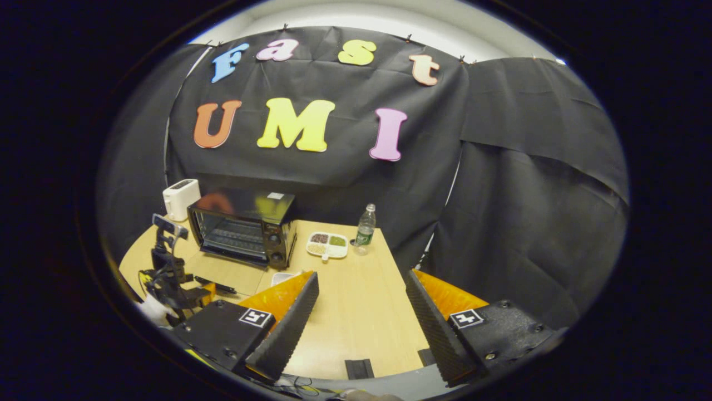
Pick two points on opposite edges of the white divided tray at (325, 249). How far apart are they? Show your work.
Real size ≈ 16.3 cm
Edge pixels: (306, 242), (347, 250)
Size in the image = sqrt((347 - 306)^2 + (250 - 242)^2) = 42 px
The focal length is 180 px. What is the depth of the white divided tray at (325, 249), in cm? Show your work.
Distance = focal length * real size / size in the image = 180 * 16.3 / 42 = 69.9 cm
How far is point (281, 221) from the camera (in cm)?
45.2
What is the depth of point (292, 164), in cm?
80.3
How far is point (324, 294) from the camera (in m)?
0.453
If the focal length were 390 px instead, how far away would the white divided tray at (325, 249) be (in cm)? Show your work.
Distance = focal length * real size / size in the image = 390 * 16.3 / 42 = 151.4 cm
